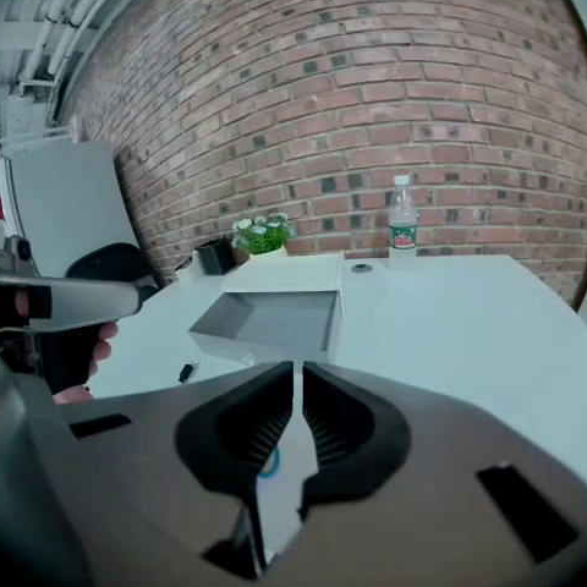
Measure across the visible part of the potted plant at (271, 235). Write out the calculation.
Real size: about 19.2 cm
Edges: (233, 239), (294, 233)
Size in the image = sqrt((294 - 233)^2 + (239 - 233)^2) = 61 px
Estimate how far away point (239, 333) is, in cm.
33.2
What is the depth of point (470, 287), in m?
0.312
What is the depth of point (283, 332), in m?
0.316
